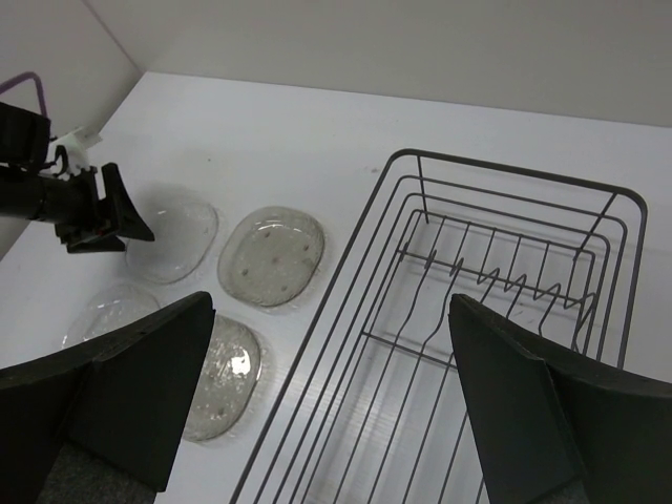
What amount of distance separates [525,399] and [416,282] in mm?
415

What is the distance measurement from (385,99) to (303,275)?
317mm

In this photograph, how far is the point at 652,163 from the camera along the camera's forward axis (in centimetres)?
49.6

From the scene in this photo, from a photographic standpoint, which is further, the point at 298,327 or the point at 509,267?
the point at 298,327

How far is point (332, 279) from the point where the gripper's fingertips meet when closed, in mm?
360

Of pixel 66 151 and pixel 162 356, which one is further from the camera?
pixel 66 151

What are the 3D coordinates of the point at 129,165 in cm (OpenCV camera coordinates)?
(-38.5, -14.9, 73.0)

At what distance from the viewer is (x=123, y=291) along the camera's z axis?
60.0 cm

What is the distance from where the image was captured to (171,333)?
4.51 inches

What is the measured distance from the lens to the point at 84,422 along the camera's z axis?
77mm

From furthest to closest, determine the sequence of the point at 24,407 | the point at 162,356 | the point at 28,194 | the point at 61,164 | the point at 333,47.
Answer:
the point at 333,47 → the point at 61,164 → the point at 28,194 → the point at 162,356 → the point at 24,407

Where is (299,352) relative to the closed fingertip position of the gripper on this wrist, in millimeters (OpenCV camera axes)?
(-43, 93, 296)

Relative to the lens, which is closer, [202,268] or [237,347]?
[237,347]

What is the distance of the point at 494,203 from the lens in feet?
1.712

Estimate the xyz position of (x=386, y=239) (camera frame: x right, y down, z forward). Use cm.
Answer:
(5.3, -1.1, 52.1)

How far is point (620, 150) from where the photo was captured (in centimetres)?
51.3

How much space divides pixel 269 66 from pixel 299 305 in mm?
431

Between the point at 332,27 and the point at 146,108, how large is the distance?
431 mm

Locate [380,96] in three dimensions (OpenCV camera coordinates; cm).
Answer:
(5.7, -24.5, 65.8)

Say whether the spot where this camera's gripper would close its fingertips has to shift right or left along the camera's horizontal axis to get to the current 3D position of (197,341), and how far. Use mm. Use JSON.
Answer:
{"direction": "left", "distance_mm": 42}

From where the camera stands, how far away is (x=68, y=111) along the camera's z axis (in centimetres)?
76.6

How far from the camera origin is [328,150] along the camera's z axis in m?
0.632

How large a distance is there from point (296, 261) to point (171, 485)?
0.970 ft

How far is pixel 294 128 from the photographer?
2.203 feet

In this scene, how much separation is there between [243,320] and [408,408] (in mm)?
235

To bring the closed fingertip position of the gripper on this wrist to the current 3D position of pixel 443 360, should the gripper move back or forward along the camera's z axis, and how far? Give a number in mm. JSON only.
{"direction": "forward", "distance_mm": 299}

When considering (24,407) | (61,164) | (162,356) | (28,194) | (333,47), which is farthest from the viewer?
(333,47)
